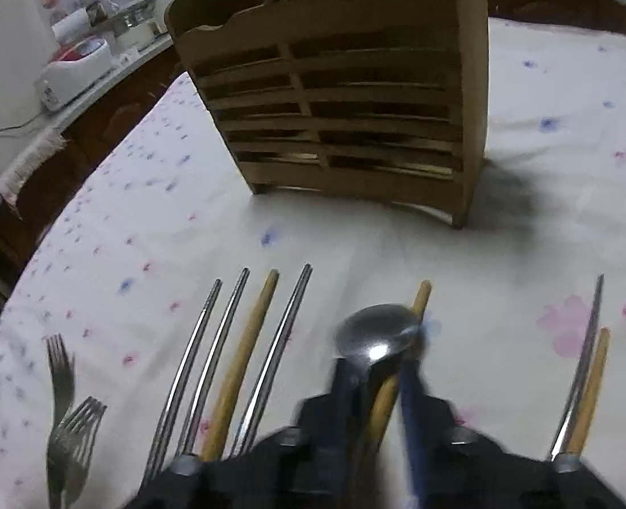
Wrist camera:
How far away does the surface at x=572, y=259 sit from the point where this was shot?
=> approx. 133mm
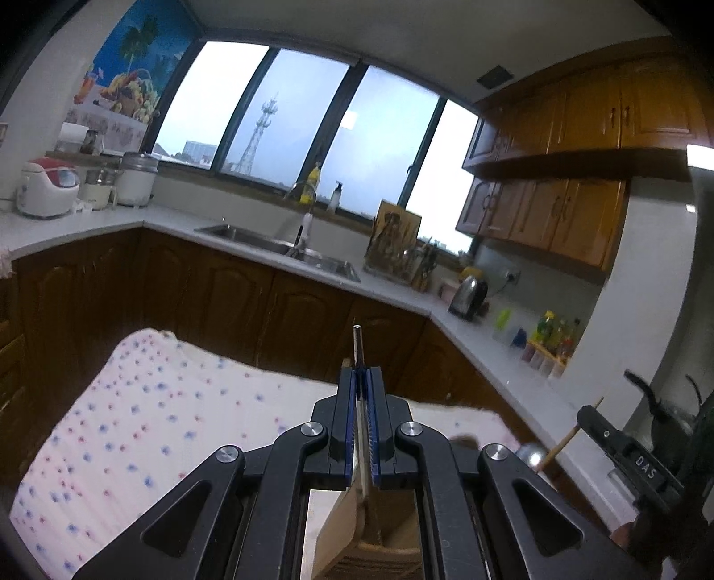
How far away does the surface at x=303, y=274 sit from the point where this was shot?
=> approx. 1102mm
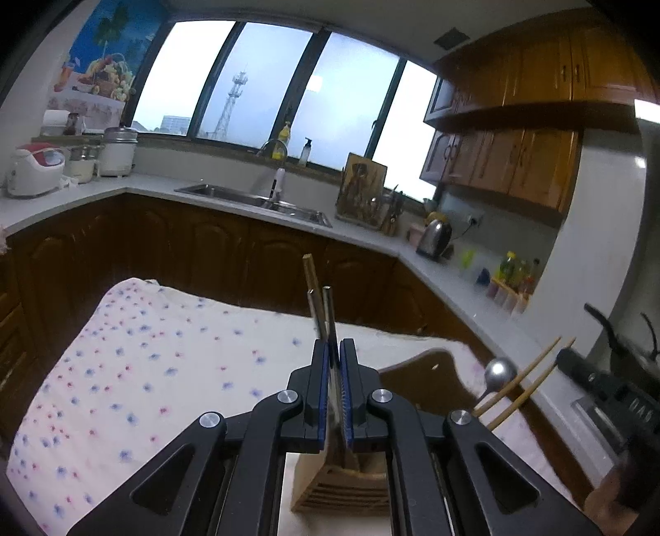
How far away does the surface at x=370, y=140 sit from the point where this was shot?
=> approx. 1680mm
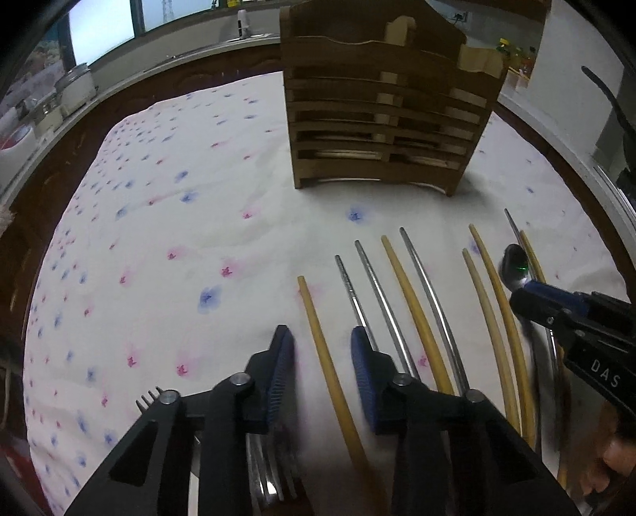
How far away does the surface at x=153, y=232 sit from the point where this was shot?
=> approx. 176mm
